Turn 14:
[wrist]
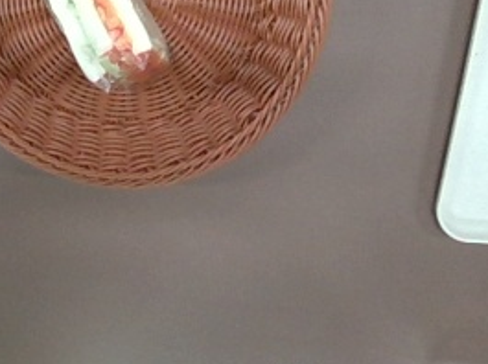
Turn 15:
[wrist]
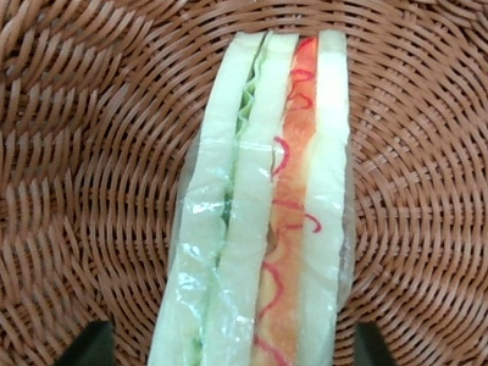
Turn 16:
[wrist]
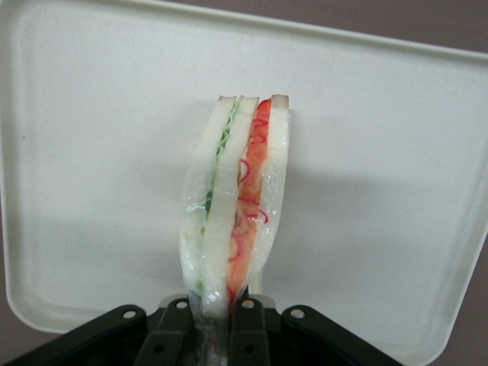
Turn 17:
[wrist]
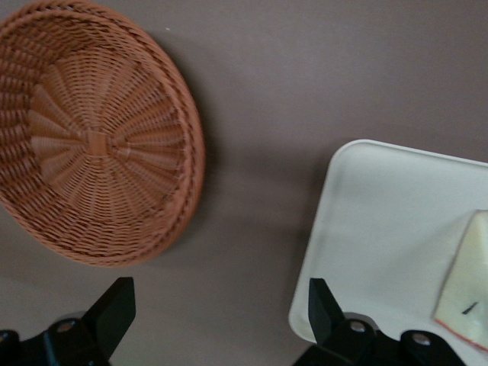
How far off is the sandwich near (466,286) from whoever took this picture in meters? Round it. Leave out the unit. 0.33
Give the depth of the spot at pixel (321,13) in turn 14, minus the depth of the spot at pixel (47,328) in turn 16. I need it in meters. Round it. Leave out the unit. 0.26
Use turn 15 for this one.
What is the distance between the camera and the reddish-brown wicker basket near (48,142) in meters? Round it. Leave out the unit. 0.21
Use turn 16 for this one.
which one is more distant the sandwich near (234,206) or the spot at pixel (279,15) spot at pixel (279,15)
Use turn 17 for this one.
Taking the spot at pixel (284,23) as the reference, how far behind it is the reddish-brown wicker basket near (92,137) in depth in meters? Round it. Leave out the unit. 0.06
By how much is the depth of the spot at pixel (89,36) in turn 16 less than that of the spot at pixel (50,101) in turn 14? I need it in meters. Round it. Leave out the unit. 0.35
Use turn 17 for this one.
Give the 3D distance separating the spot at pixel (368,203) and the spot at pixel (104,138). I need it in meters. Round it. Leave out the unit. 0.32
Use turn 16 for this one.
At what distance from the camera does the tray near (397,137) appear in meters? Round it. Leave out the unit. 0.22
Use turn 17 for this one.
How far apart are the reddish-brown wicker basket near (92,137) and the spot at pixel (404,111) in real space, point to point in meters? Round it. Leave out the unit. 0.36
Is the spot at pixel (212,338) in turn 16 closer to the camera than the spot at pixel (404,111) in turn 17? yes
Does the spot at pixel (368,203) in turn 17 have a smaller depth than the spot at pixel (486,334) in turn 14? yes
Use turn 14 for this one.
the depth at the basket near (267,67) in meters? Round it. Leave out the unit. 0.55
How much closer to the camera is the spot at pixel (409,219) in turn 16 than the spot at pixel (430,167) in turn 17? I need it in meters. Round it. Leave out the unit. 0.07
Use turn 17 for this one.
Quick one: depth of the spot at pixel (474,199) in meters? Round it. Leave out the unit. 0.31
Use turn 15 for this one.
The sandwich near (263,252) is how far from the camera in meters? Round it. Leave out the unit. 0.14
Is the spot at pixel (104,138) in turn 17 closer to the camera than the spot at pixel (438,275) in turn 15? no
